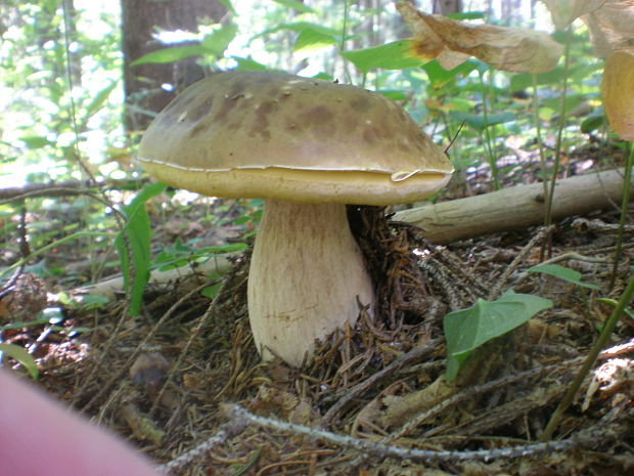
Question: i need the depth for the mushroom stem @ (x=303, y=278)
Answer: approx. 29.5 cm

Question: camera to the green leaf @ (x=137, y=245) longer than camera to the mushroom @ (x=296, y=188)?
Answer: yes

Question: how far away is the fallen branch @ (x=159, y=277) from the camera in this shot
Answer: approx. 40.4 cm

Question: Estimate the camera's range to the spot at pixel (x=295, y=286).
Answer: approx. 29.5 cm

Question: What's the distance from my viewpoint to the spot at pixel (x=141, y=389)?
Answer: approx. 30.1 cm

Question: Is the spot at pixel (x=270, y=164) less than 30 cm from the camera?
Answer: yes

